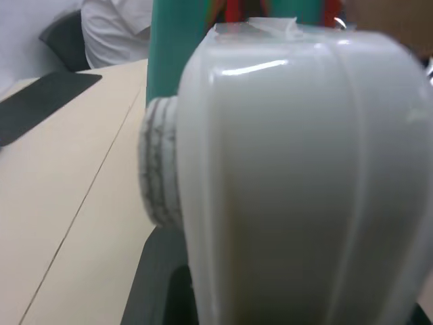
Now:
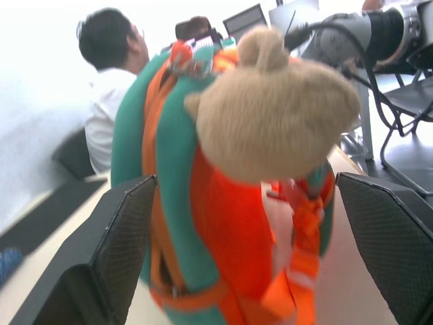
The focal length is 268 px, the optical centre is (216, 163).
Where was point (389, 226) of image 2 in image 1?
on the gripper
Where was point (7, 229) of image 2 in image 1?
out of view
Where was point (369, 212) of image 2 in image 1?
on the gripper
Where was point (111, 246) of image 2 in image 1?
on the gripper
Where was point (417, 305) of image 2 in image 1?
on the gripper
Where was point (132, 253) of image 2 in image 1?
on the gripper
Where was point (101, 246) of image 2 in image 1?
on the gripper
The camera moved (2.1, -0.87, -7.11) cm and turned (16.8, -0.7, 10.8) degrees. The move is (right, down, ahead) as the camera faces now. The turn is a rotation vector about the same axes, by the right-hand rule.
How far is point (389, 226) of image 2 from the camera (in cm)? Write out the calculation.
Same point in image 1: it moves with the camera, so can't triangulate
Estimated depth ≈ 7.3 cm
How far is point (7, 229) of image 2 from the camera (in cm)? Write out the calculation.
Same point in image 1: out of view, so can't triangulate
Estimated depth ≈ 67.0 cm
